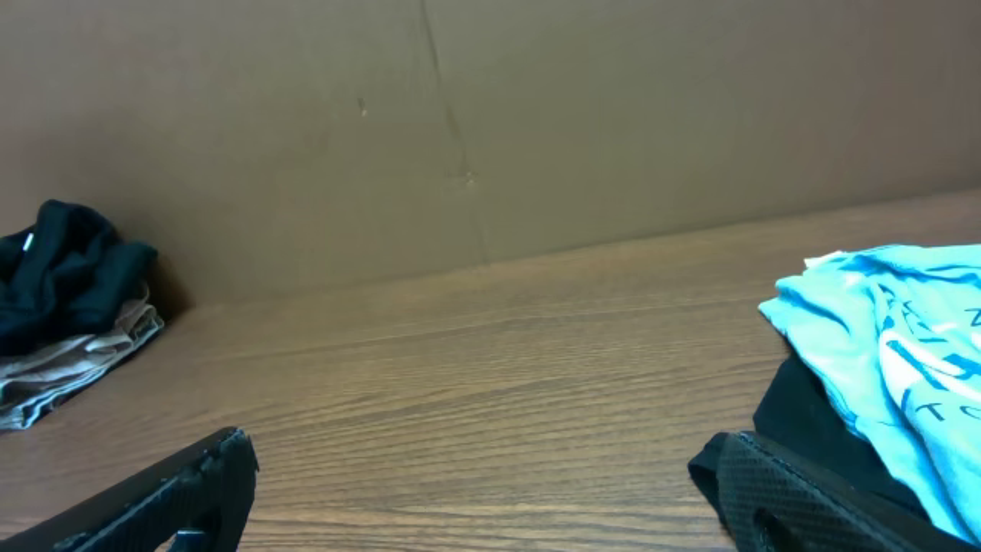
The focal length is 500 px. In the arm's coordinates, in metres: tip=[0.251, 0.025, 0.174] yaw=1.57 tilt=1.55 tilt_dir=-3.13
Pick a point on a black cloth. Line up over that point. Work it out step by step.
Black cloth: pixel (811, 414)
Where the gripper would land: below the image
Gap right in the image ≈ 0.157 m
Gap up in the image ≈ 0.157 m
Image right, in the arm's axes = (cos(yaw), sin(yaw)) = (cos(1.57), sin(1.57)) = (0.001, 1.000)
Image up, in the arm's axes = (-sin(yaw), cos(yaw)) = (-1.000, 0.001)
Move = gap right * image right + gap up * image up = 0.157 * (0.001, 1.000) + 0.157 * (-1.000, 0.001) = (-0.157, 0.157) m
Target = tip + move = (0.251, 0.025) + (-0.157, 0.157) = (0.094, 0.182) m
Length of the move = sqrt((-0.157)^2 + 0.157^2) = 0.222 m
Already lined up (within 0.02 m)? 0.222 >= 0.02, so no
